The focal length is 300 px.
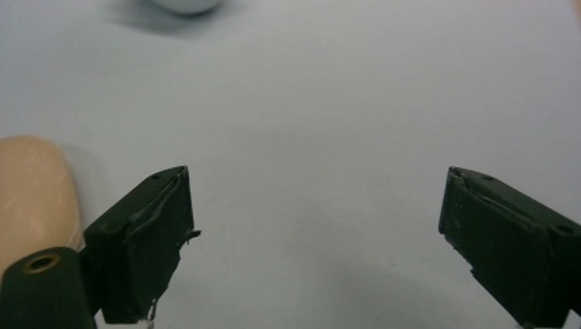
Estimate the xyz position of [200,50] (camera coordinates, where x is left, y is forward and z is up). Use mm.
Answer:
(77, 255, 98)

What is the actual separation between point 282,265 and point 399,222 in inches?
2.51

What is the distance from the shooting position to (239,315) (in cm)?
12.8

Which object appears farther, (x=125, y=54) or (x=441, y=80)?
(x=125, y=54)

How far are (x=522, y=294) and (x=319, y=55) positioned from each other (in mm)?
220

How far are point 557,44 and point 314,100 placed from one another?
22.4 cm

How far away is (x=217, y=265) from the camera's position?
142mm

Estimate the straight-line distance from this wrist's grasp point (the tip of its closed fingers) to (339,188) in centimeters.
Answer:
5.8

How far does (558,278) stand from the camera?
0.06 m

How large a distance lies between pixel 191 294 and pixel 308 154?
9.9cm

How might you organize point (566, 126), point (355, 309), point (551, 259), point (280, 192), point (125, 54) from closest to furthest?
point (551, 259) < point (355, 309) < point (280, 192) < point (566, 126) < point (125, 54)

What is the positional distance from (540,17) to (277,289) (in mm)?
351

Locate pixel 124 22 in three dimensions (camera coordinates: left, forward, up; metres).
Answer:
(0.161, 0.286, 0.137)

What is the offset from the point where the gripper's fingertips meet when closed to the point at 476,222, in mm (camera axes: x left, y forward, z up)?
(-41, -33, -9)

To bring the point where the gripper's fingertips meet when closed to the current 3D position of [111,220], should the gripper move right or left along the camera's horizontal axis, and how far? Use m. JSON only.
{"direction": "left", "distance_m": 0.048}

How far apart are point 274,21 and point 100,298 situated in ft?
0.91

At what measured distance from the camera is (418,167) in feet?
0.57

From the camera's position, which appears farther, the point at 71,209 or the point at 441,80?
the point at 441,80

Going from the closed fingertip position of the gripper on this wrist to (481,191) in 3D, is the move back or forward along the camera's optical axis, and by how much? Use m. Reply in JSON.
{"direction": "back", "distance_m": 0.034}

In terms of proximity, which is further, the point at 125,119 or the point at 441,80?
the point at 441,80

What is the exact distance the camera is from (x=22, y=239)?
0.414 feet

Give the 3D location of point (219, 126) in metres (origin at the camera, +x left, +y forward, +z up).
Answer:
(0.047, 0.198, 0.025)

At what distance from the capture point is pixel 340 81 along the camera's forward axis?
22.6 centimetres

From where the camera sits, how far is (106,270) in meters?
0.06

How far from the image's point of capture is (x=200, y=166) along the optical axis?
7.01 inches

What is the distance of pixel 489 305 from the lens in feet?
0.43

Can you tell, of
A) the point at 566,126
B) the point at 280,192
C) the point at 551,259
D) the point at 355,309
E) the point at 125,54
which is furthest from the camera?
the point at 125,54
